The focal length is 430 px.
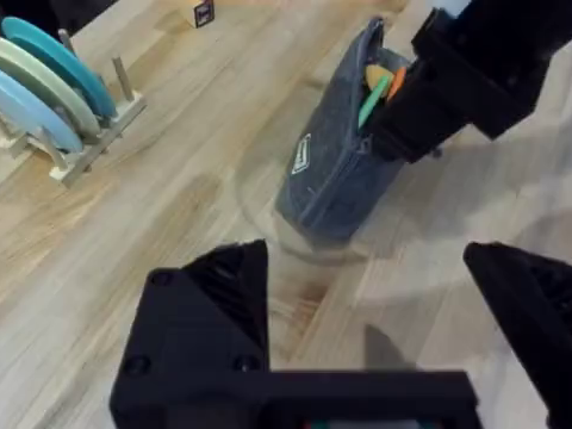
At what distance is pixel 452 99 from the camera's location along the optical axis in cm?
23.9

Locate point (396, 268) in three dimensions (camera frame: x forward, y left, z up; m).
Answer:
(0.400, -0.100, -0.050)

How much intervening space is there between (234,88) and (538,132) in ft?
1.13

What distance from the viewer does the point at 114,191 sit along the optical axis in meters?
0.41

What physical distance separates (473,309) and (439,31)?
25.6 cm

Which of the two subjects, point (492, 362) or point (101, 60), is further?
point (101, 60)

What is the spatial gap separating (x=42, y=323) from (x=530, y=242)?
1.463 ft

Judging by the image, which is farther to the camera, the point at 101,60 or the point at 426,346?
the point at 101,60

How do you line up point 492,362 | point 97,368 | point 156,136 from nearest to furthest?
point 97,368
point 492,362
point 156,136

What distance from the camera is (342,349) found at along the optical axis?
0.36 meters

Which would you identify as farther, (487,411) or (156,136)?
(156,136)

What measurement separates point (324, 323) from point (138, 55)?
14.68 inches

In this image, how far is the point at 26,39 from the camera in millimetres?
348

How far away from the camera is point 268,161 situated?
1.464 ft

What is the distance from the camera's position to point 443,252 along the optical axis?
412 mm

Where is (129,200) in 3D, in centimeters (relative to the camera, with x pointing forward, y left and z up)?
(41.0, 15.0, 1.3)

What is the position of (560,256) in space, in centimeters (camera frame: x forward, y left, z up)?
(42.1, -26.0, -4.0)

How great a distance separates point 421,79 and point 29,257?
1.135 ft

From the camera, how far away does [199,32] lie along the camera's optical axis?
1.747ft

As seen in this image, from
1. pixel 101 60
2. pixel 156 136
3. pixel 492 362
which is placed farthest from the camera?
pixel 101 60

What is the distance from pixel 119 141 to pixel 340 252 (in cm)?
25.1

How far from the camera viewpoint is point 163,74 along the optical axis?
1.620 ft

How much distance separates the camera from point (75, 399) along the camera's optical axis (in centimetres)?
32.2
